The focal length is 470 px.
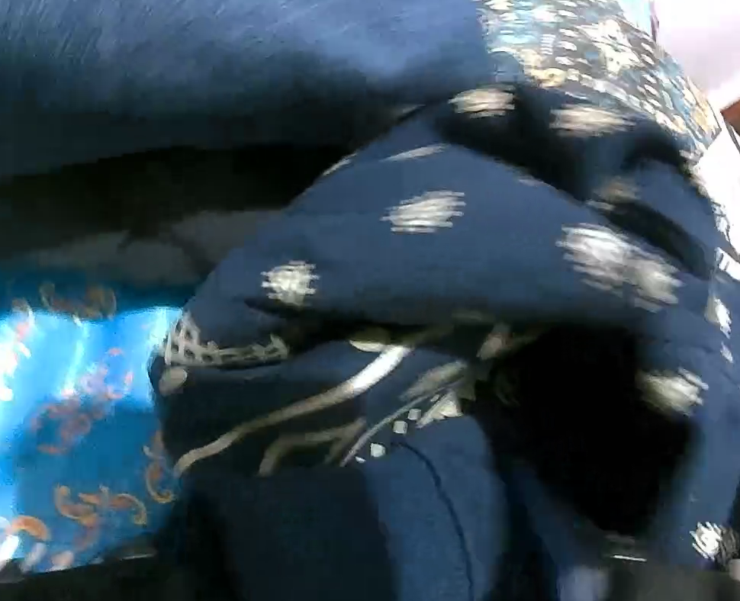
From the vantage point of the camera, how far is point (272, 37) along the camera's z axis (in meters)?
0.083

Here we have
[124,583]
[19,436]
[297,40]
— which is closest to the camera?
[124,583]

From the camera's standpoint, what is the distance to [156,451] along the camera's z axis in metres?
0.122

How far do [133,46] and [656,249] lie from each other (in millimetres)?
109

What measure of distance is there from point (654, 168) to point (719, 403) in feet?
0.171

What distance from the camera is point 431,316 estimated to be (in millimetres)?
83

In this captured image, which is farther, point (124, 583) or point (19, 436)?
point (19, 436)

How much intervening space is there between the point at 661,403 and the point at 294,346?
0.233 ft

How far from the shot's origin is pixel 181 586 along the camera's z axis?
66mm

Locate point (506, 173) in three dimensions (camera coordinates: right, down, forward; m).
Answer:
(0.027, -0.026, 0.089)

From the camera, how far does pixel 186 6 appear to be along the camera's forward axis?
0.073m

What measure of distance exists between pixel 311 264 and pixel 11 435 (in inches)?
4.82

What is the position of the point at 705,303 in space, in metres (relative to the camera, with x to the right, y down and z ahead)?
(0.068, -0.001, 0.078)

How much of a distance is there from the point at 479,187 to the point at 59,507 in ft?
0.489

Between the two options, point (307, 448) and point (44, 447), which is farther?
point (44, 447)

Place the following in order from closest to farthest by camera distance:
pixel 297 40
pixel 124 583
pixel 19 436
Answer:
pixel 124 583, pixel 297 40, pixel 19 436

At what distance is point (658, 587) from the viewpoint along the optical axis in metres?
0.058

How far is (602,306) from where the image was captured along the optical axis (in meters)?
0.077

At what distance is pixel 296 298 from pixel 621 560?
0.254 ft

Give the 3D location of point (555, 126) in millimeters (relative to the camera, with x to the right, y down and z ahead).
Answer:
(38, -36, 86)

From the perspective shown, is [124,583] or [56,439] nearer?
[124,583]

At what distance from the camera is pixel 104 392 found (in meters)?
0.129

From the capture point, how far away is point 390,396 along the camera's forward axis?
3.50 inches
